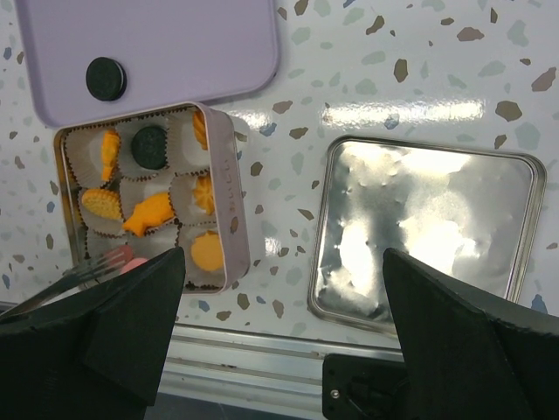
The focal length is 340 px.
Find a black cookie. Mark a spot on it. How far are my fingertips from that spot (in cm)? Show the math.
Where the fingertips would meet: pixel (283, 256), depth ≈ 14.9 cm
Black cookie: pixel (148, 142), depth ≈ 36.5 cm
Forward = object depth - fingertip depth = 36.5 - 14.9 = 21.6 cm
Right of the fingertips ≈ -14.5 cm
Down from the fingertips ≈ -9.6 cm
Straight-line distance = sqrt(forward^2 + right^2 + down^2) = sqrt(21.6^2 + (-14.5)^2 + (-9.6)^2) = 27.7 cm
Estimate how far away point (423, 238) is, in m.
0.32
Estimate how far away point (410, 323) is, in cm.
11.7
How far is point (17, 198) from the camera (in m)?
0.45
